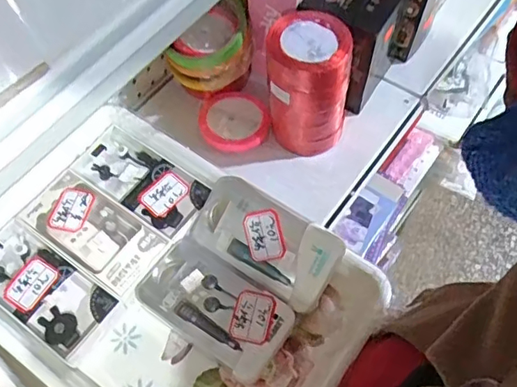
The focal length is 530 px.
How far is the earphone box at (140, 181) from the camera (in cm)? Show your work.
Endpoints: (90, 147), (193, 215)
Actual size ≈ 13.3 cm
Size in pixels = sqrt((193 - 90)^2 + (215 - 147)^2) = 123 px
Depth = focal length * actual size / size in pixels = 530 * 13.3 / 123 = 57.3 cm
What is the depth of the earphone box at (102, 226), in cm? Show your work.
Endpoints: (44, 190), (147, 271)
Actual size ≈ 13.3 cm
Size in pixels = sqrt((147 - 44)^2 + (271 - 190)^2) = 131 px
Depth = focal length * actual size / size in pixels = 530 * 13.3 / 131 = 53.8 cm
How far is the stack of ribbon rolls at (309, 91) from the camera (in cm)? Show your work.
Endpoints: (309, 10), (309, 156)
Actual size ≈ 15.8 cm
Size in pixels = 156 - 10 = 146 px
Depth = focal length * actual size / size in pixels = 530 * 15.8 / 146 = 57.4 cm
